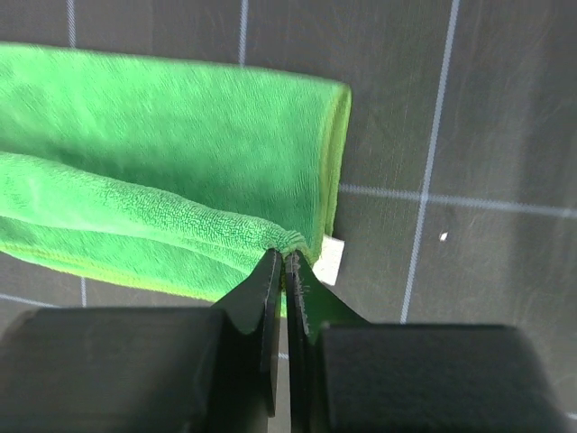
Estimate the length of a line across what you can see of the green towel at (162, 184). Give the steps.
True span ≈ 13.8 cm
Edges: (151, 289), (176, 60)
Span in the image = √((176 − 151)² + (289 − 60)²) = 230 px
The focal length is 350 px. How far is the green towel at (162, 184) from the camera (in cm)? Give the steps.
Distance from the camera = focal length × true span / span in the image = 350 × 13.8 / 230 = 21.0 cm
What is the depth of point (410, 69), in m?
0.17
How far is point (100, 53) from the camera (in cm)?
20.5
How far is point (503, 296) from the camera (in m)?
0.18
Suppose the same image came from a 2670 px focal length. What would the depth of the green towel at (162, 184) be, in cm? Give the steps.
Distance from the camera = focal length × true span / span in the image = 2670 × 13.8 / 230 = 160.2 cm
